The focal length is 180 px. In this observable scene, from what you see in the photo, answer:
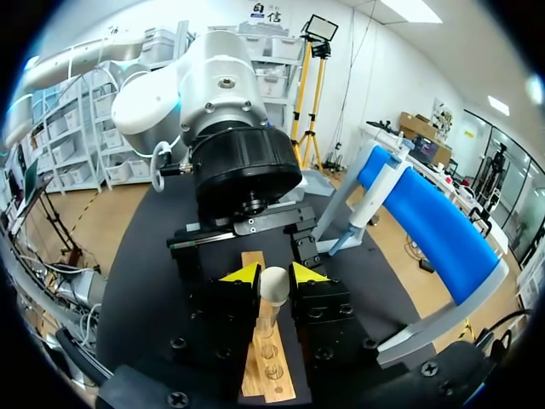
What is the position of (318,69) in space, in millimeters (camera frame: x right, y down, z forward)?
(525, -1628, 1786)

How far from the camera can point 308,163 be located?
2.498m

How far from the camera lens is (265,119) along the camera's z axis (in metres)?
0.178

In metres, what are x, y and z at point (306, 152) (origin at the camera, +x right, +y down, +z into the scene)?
(0.359, -0.551, 2.035)

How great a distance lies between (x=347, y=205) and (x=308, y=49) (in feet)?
4.861

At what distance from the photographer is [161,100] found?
161 mm

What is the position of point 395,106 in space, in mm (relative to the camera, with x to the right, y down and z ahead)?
(2035, -1573, 2268)

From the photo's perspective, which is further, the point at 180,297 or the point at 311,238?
the point at 180,297

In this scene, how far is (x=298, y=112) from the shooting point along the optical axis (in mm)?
1555

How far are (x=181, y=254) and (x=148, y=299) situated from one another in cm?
26.1

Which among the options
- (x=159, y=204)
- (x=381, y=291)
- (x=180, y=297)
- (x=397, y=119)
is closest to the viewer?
(x=180, y=297)

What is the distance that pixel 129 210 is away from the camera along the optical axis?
1410 mm

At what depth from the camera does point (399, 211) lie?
0.200 meters

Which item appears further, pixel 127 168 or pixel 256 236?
pixel 127 168

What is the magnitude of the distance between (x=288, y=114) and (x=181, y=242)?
7.313ft

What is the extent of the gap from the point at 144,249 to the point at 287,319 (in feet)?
1.184

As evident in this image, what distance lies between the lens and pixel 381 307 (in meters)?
0.282

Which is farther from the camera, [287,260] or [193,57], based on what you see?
[287,260]

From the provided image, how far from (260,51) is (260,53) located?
0.018m

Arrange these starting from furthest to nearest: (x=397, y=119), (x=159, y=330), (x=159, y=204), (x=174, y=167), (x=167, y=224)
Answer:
(x=397, y=119) → (x=159, y=204) → (x=167, y=224) → (x=159, y=330) → (x=174, y=167)

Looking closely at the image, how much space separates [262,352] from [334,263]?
0.270 meters

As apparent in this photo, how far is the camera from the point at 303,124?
2.202 metres

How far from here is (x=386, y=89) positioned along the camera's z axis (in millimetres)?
2065
